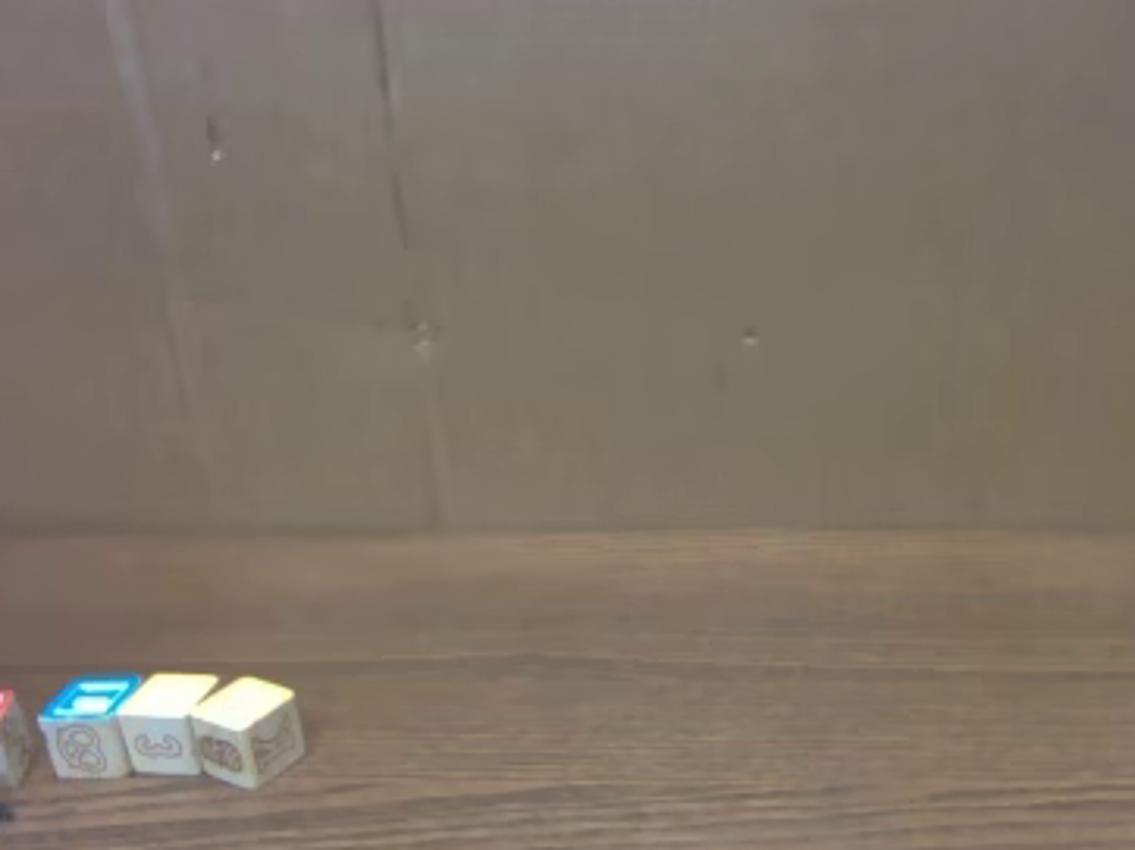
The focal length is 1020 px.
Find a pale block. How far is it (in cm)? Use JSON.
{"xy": [246, 726], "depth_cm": 39.5}
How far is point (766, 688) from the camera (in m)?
0.466
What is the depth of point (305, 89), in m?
0.529
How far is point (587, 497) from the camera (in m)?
0.625
